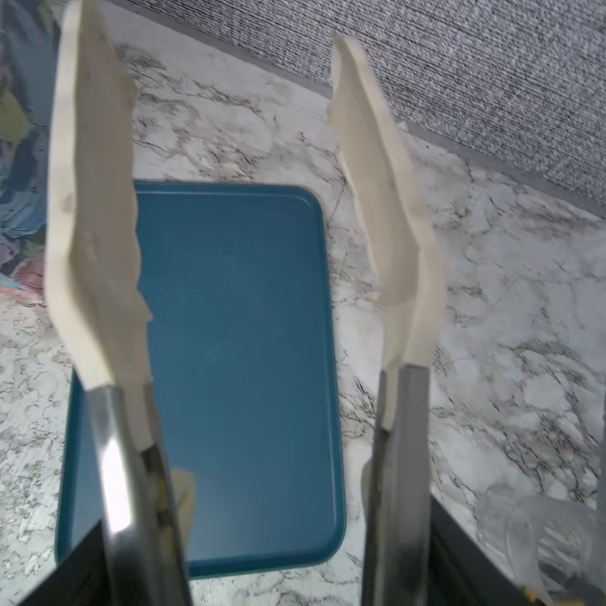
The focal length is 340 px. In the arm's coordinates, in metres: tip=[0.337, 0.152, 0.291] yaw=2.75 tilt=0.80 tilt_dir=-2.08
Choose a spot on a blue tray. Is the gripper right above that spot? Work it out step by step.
Blue tray: pixel (235, 257)
Where the gripper would land: (245, 433)
Error right in the image ≈ -0.016 m
Error up in the image ≈ 0.177 m
Image right, in the arm's axes = (cos(yaw), sin(yaw)) = (cos(2.75), sin(2.75)) = (-0.924, 0.382)
Image up, in the arm's axes = (-sin(yaw), cos(yaw)) = (-0.382, -0.924)
Move = error right × image right + error up × image up = -0.016 × (-0.924, 0.382) + 0.177 × (-0.382, -0.924) = (-0.053, -0.170) m
Target = tip + move = (0.337, 0.152) + (-0.053, -0.170) = (0.284, -0.018) m
Distance to move = √((-0.053)² + (-0.170)²) = 0.178 m
Lined up (within 0.02 m)? 0.178 ≥ 0.02, so no
